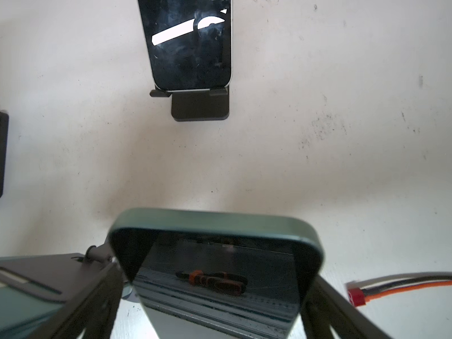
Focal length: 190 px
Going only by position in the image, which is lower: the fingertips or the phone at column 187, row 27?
the fingertips
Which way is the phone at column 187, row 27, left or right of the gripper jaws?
left
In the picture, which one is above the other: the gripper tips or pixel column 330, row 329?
the gripper tips
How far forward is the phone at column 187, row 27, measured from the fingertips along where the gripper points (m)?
roughly 0.123 metres
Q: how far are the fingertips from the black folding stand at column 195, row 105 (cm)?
roughly 18.7 centimetres
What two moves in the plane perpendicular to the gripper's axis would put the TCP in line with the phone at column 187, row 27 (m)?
left by 0.017 metres, up by 0.112 metres
